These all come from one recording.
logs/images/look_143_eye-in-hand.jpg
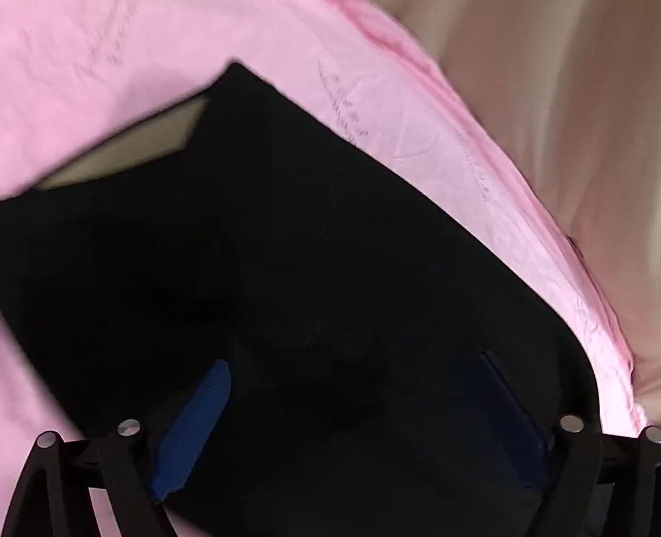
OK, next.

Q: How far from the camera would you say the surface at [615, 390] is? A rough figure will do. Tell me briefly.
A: 47 centimeters, roughly.
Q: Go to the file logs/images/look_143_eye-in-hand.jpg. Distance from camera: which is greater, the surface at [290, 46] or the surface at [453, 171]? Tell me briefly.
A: The surface at [453, 171].
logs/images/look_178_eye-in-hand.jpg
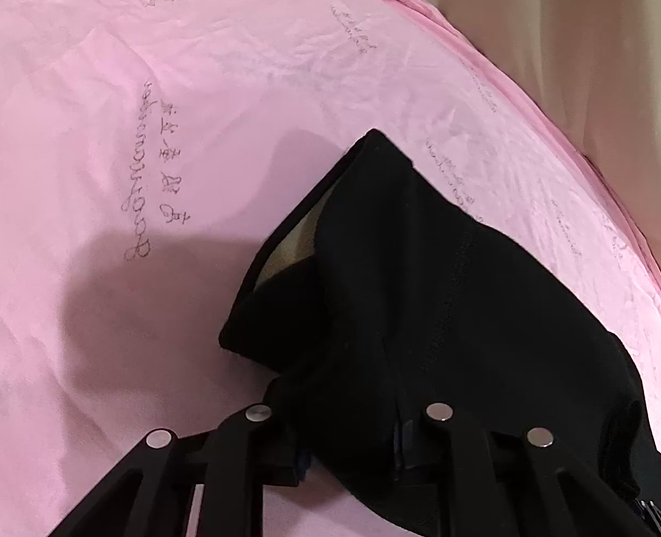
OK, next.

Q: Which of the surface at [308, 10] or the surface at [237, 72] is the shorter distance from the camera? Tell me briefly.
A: Going with the surface at [237, 72].
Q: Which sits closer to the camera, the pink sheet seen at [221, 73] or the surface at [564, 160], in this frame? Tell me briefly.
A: That would be the pink sheet seen at [221, 73].
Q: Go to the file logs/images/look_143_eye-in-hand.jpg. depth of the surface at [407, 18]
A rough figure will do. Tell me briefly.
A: Roughly 35 centimeters from the viewpoint.
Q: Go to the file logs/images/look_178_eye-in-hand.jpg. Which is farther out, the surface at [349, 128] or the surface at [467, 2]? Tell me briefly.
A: The farther one is the surface at [467, 2].
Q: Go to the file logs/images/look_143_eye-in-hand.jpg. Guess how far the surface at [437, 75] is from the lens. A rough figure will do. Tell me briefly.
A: Roughly 39 centimeters.
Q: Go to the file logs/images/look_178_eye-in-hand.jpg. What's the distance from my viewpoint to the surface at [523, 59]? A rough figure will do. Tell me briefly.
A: 35 centimeters.
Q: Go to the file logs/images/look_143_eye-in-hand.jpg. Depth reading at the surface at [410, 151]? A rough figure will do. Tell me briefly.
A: Roughly 32 centimeters from the viewpoint.
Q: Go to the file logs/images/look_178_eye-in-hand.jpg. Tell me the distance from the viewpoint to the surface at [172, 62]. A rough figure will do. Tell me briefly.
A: Roughly 17 centimeters.
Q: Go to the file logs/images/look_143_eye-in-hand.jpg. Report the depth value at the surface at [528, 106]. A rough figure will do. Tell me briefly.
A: Around 34 centimeters.
